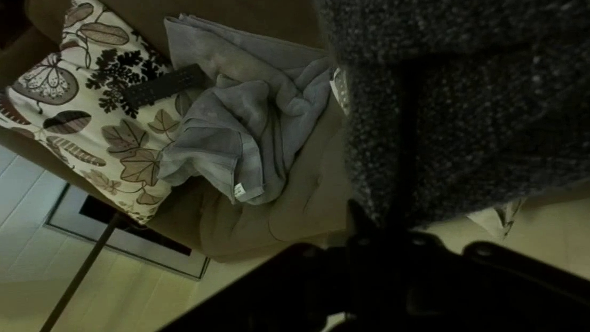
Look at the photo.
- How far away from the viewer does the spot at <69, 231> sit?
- 119.8 centimeters
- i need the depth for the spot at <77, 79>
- 81.9 centimeters
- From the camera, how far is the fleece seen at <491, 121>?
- 11.4 centimeters
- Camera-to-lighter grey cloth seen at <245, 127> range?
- 84.5 centimeters
